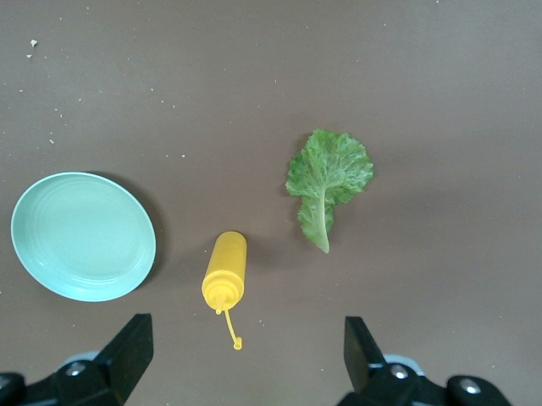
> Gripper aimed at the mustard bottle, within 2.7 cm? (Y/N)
N.
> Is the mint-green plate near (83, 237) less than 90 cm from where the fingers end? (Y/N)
Y.
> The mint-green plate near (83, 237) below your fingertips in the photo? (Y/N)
N.
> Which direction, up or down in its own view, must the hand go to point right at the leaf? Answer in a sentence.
In image space, the end effector points at the leaf after moving up.
